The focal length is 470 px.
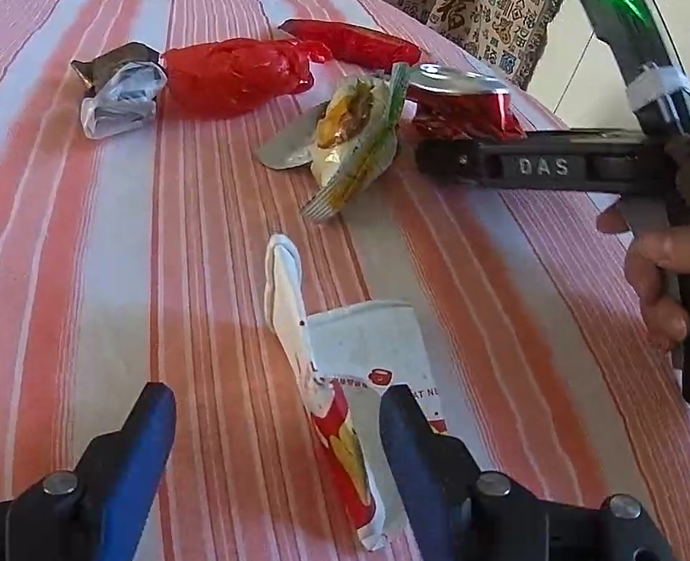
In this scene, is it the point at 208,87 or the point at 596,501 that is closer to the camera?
the point at 596,501

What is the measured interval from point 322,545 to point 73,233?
0.502 feet

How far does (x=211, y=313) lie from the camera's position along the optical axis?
0.166 m

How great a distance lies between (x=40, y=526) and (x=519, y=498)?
3.25 inches

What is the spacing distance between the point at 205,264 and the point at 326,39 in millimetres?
237

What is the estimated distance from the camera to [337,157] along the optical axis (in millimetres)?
200

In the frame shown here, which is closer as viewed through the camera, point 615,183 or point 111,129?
point 615,183

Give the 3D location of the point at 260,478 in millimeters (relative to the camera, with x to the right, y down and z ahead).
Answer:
(-25, 61, 134)

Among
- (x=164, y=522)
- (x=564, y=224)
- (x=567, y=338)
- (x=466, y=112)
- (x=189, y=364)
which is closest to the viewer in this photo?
(x=164, y=522)

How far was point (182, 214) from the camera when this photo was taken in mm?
192

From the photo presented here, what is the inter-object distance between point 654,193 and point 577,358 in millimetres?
88

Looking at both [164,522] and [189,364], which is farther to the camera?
[189,364]

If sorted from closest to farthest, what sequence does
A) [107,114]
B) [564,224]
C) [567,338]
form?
[107,114]
[567,338]
[564,224]

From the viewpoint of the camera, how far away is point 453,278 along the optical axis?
0.706ft

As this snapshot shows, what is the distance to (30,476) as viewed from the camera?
10.9cm

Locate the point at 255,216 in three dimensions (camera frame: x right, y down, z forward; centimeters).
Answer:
(-3.9, -2.8, 20.3)

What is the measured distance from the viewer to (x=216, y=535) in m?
0.118

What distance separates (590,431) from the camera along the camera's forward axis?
0.590 feet

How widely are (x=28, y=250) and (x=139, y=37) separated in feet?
0.715

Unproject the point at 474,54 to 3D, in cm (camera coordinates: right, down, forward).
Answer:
(35.0, -57.0, 106.9)

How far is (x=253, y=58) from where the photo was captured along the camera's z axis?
0.230 m

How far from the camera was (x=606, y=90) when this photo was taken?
78.5 cm

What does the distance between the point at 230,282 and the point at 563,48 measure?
1.004m
